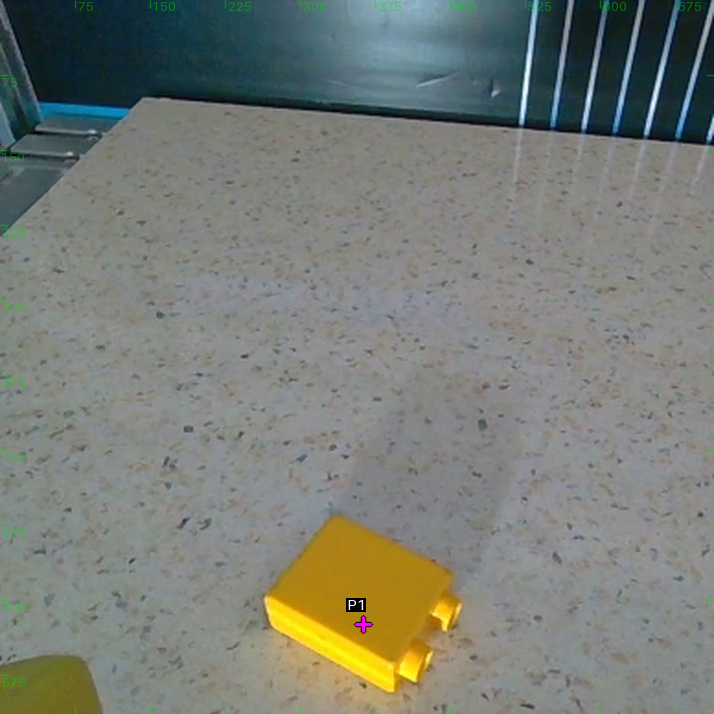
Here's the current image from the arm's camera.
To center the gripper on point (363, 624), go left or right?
left
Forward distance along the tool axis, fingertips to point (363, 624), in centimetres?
6.9
